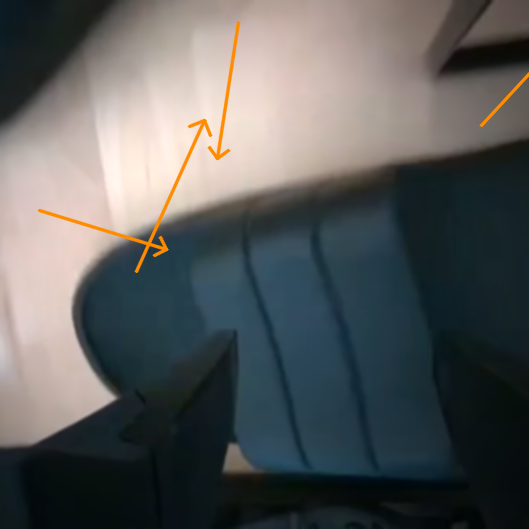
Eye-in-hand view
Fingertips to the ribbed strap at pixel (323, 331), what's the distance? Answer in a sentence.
Right now, the ribbed strap at pixel (323, 331) is 4.1 cm from the gripper tips.

